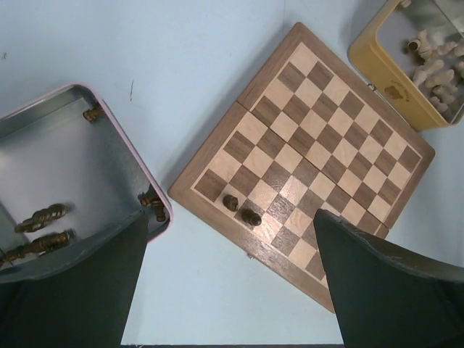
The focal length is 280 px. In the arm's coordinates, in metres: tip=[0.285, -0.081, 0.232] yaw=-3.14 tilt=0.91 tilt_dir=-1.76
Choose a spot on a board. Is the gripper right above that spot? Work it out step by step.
Board: pixel (308, 141)
Where the gripper would land: (194, 192)
Error right in the image ≈ 0.149 m
Error up in the image ≈ 0.064 m
Image right, in the arm's axes = (cos(yaw), sin(yaw)) = (cos(-3.14), sin(-3.14)) = (-1.000, -0.002)
Image up, in the arm's axes = (-sin(yaw), cos(yaw)) = (0.002, -1.000)
Move = error right × image right + error up × image up = 0.149 × (-1.000, -0.002) + 0.064 × (0.002, -1.000) = (-0.149, -0.064) m
Goal = tip + move = (0.285, -0.081) + (-0.149, -0.064) = (0.136, -0.145) m
Length of the move = √((-0.149)² + (-0.064)²) = 0.162 m
Lined up (within 0.02 m)? 0.162 ≥ 0.02, so no
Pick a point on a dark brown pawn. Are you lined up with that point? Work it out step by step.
Dark brown pawn: pixel (250, 217)
Where the gripper would land: (194, 192)
Error right in the image ≈ 0.062 m
Error up in the image ≈ -0.028 m
Image right, in the arm's axes = (cos(yaw), sin(yaw)) = (cos(-3.14), sin(-3.14)) = (-1.000, -0.002)
Image up, in the arm's axes = (-sin(yaw), cos(yaw)) = (0.002, -1.000)
Move = error right × image right + error up × image up = 0.062 × (-1.000, -0.002) + (-0.028) × (0.002, -1.000) = (-0.062, 0.028) m
Goal = tip + move = (0.285, -0.081) + (-0.062, 0.028) = (0.223, -0.053) m
Length of the move = √((-0.062)² + 0.028²) = 0.068 m
Lined up (within 0.02 m)? 0.068 ≥ 0.02, so no
